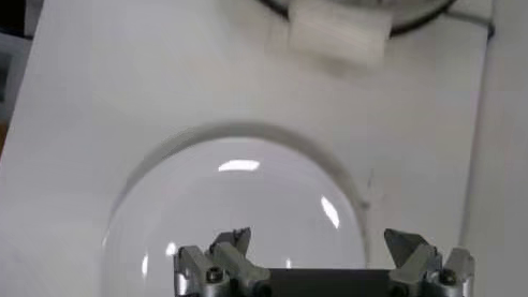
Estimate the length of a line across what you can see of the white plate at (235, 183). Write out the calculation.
Real size ~ 29.4 cm
Opposite edges: (103, 285), (333, 181)
Size in the image = sqrt((333 - 103)**2 + (285 - 181)**2) = 252 px
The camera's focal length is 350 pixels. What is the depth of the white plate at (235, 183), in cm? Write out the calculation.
Depth = focal length * real size / size in the image = 350 * 29.4 / 252 = 40.8 cm
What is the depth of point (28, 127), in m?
0.411
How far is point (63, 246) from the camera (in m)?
0.408
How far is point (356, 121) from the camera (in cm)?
48.2
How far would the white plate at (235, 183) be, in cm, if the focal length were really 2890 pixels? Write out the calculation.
Depth = focal length * real size / size in the image = 2890 * 29.4 / 252 = 337.2 cm
